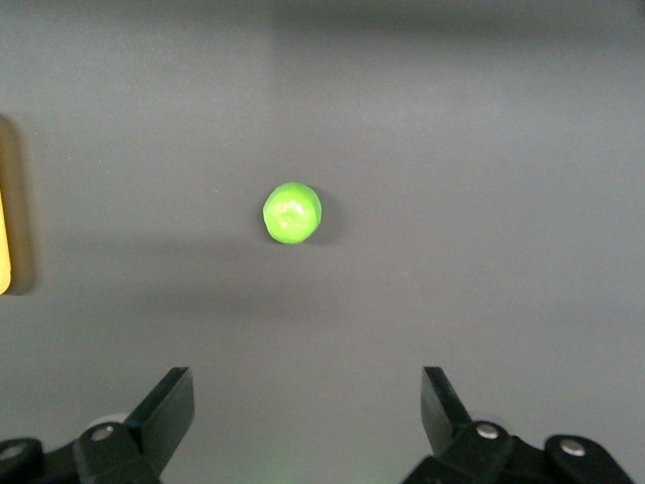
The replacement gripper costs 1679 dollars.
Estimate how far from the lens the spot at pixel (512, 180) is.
527 mm

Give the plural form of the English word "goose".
Geese

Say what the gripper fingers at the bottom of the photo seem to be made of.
Black plastic or metal

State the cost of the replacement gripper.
1679 dollars

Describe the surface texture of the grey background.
It looks mostly smooth and plain, with soft shadows and a few tiny specks.

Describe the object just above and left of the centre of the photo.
It is a shiny, rounded, bright green object, like a small ball.

